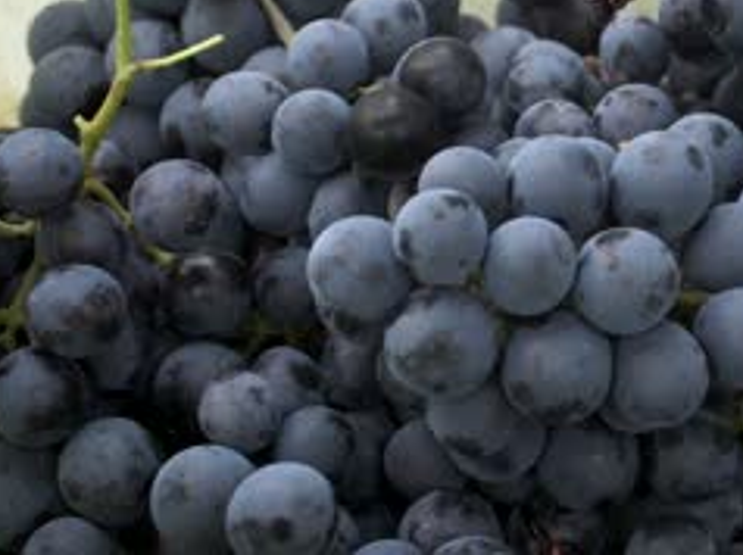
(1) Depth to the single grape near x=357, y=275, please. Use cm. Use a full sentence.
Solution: Relative to the camera, the single grape near x=357, y=275 sits at a depth of 36.9 centimeters.
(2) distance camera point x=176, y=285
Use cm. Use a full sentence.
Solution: From the viewpoint of this photo, point x=176, y=285 is 40.9 centimeters away.
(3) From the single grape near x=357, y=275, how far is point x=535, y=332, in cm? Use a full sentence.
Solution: The direct distance between the single grape near x=357, y=275 and point x=535, y=332 works out to 2.4 centimeters.
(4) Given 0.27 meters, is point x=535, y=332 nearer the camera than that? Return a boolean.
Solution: false
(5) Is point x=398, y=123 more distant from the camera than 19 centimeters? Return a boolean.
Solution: true
